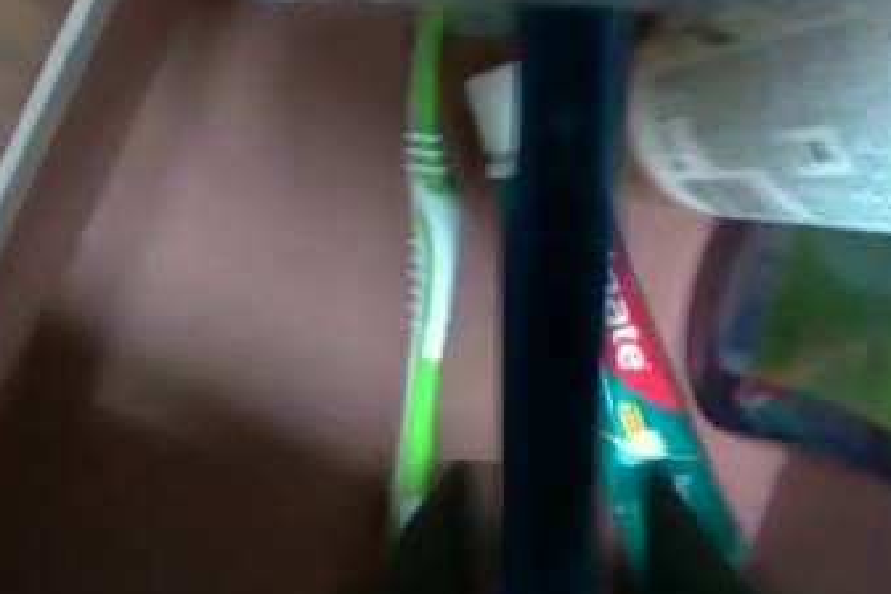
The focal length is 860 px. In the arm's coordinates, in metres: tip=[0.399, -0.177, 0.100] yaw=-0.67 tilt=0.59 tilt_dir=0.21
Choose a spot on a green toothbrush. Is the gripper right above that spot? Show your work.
Green toothbrush: at (436, 213)
Spot straight below the gripper: (338, 342)
Gap right in the image: about 0.021 m
Gap up in the image: about 0.030 m
Image right, in the arm's axes = (cos(yaw), sin(yaw)) = (cos(-0.67), sin(-0.67)) = (0.784, -0.621)
Image up, in the arm's axes = (-sin(yaw), cos(yaw)) = (0.621, 0.784)
Move = gap right * image right + gap up * image up = 0.021 * (0.784, -0.621) + 0.030 * (0.621, 0.784) = (0.035, 0.010) m
Goal = tip + move = (0.399, -0.177) + (0.035, 0.010) = (0.434, -0.167) m
Distance to move = sqrt(0.035^2 + 0.010^2) = 0.036 m
Lined up (within 0.02 m)? 0.036 >= 0.02, so no
